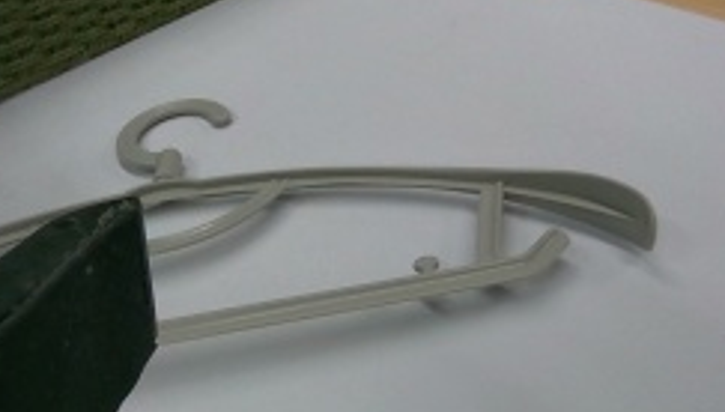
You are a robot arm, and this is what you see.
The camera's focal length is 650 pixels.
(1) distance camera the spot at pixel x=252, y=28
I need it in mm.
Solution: 455 millimetres from the camera.
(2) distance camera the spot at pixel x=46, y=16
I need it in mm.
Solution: 414 millimetres from the camera.
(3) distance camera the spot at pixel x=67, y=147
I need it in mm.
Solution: 375 millimetres from the camera.
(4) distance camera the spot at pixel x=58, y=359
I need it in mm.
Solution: 73 millimetres from the camera.
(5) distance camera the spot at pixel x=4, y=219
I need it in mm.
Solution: 335 millimetres from the camera.
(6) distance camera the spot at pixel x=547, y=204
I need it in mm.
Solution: 286 millimetres from the camera.
